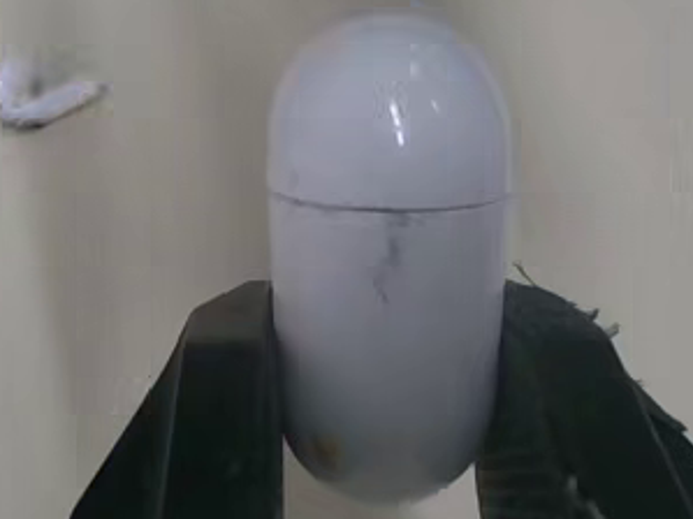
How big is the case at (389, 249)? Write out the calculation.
True size ~ 4.2 cm
Edge pixels: (389, 15), (389, 501)
Apparent size = 501 - 15 = 486 px
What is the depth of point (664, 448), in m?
0.067
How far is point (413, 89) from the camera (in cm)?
7.2
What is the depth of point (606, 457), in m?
0.065
